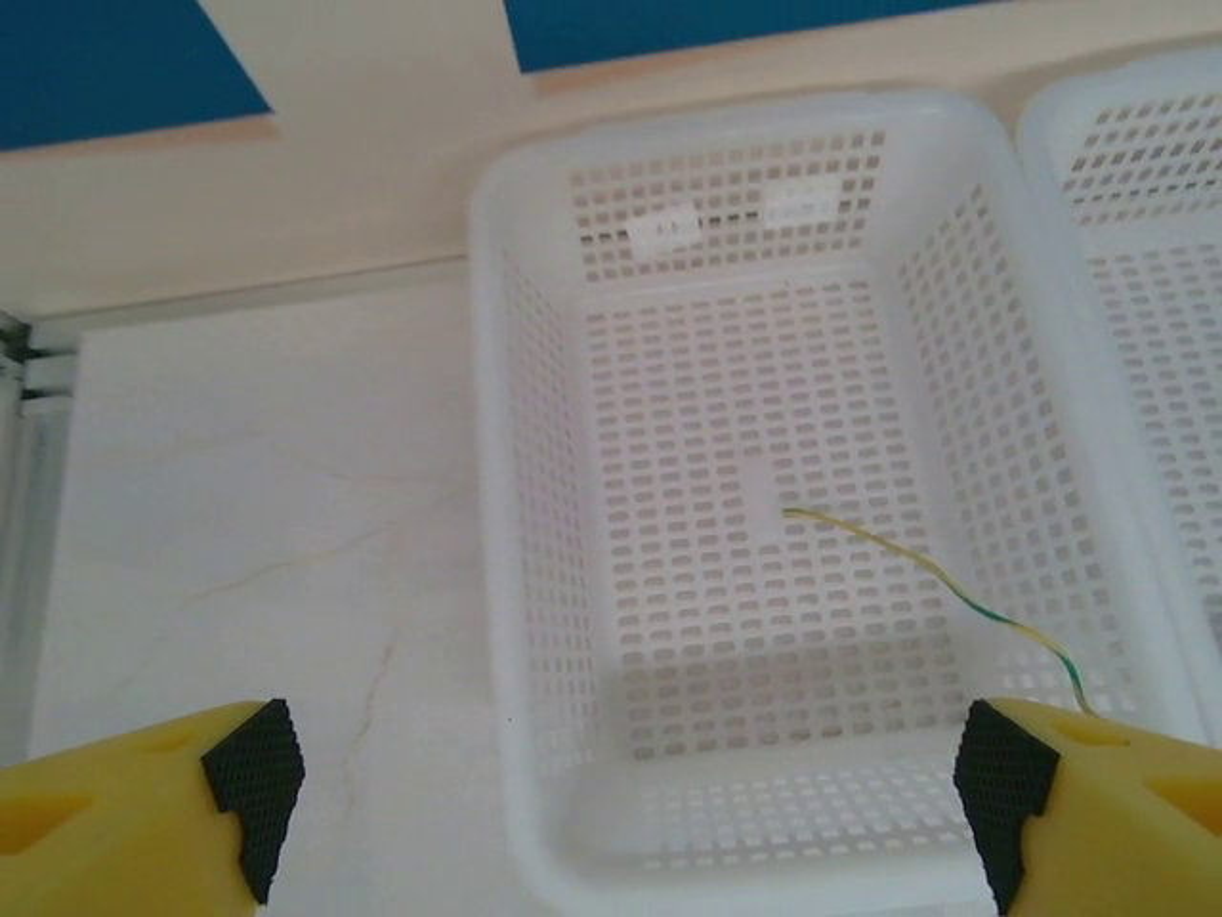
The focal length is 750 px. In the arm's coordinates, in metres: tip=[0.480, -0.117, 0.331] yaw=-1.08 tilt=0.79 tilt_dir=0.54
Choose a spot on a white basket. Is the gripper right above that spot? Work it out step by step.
White basket: pixel (749, 310)
Spot straight below the gripper: (657, 724)
Gap right in the image ~ 0.062 m
Gap up in the image ~ 0.231 m
Image right, in the arm's axes = (cos(yaw), sin(yaw)) = (cos(-1.08), sin(-1.08)) = (0.471, -0.882)
Image up, in the arm's axes = (-sin(yaw), cos(yaw)) = (0.882, 0.471)
Move = gap right * image right + gap up * image up = 0.062 * (0.471, -0.882) + 0.231 * (0.882, 0.471) = (0.233, 0.054) m
Goal = tip + move = (0.480, -0.117) + (0.233, 0.054) = (0.713, -0.063) m
Distance to move = sqrt(0.233**2 + 0.054**2) = 0.239 m
Lined up (within 0.02 m)? 0.239 >= 0.02, so no
